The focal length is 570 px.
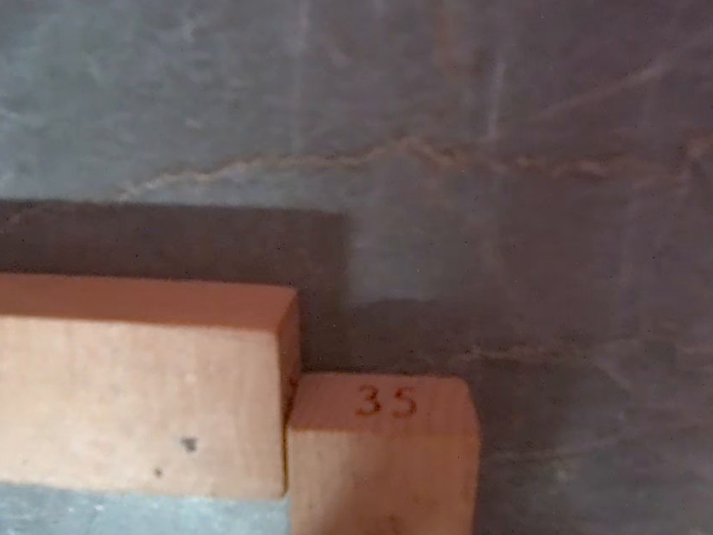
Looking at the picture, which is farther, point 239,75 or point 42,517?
point 42,517

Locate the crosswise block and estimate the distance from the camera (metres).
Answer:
(10, 383), 0.075 metres

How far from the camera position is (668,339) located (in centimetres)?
8.0

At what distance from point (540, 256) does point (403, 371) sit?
25 mm

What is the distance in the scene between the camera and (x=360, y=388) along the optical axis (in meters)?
0.080

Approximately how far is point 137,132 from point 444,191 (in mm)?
42

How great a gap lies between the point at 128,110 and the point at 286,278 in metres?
0.029

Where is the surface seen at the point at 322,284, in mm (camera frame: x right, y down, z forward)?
(-5, 2, 82)

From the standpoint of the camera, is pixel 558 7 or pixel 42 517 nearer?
pixel 558 7

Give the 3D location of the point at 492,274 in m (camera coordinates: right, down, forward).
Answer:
(0.019, 0.001, 0.079)

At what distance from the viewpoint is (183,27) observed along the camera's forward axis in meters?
0.074

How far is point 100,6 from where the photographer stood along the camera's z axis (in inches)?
2.90

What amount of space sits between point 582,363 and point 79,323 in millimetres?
69

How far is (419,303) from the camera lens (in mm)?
82

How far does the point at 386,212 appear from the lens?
0.256ft

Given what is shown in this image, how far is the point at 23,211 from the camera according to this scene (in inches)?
3.26

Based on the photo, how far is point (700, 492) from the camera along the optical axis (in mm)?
87
